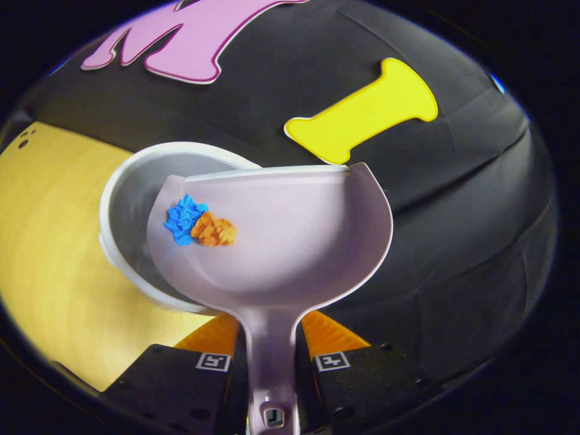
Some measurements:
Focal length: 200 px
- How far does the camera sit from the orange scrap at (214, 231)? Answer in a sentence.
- The orange scrap at (214, 231) has a depth from the camera of 6.3in.
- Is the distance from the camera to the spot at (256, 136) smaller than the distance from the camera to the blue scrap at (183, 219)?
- no
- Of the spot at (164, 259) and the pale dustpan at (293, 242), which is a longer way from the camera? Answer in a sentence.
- As for the spot at (164, 259) and the pale dustpan at (293, 242), the farther away is the pale dustpan at (293, 242).
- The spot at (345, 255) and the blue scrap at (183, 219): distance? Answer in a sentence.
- Going straight from the spot at (345, 255) to the blue scrap at (183, 219) covers 5.9in.
